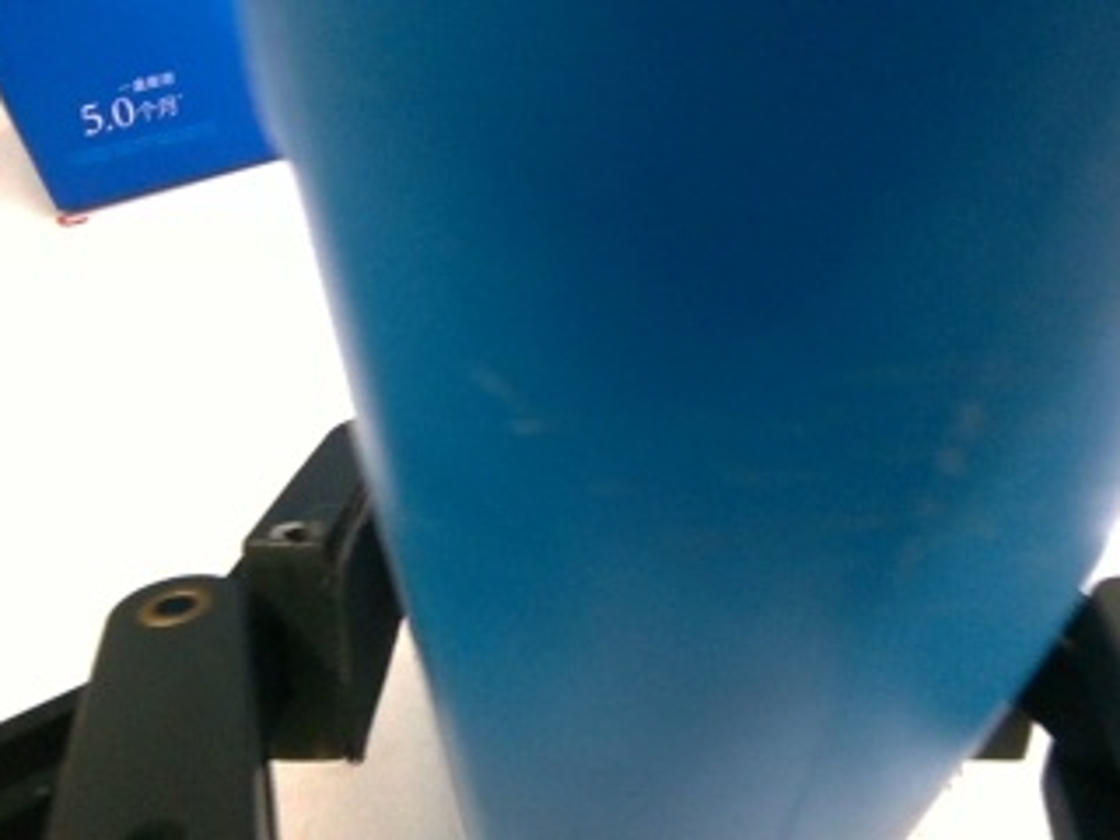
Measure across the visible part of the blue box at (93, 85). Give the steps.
Real size ≈ 7.6 cm
Opposite edges: (8, 108), (238, 47)
Apparent size = √((238 − 8)² + (108 − 47)²) = 238 px
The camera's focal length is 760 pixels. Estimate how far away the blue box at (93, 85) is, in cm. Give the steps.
Distance = focal length × real size / apparent size = 760 × 7.6 / 238 = 24.3 cm
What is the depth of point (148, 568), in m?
0.166
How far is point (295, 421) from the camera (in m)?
0.198
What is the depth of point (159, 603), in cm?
7.0
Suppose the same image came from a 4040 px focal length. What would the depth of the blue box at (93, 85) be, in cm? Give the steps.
Distance = focal length × real size / apparent size = 4040 × 7.6 / 238 = 129.0 cm
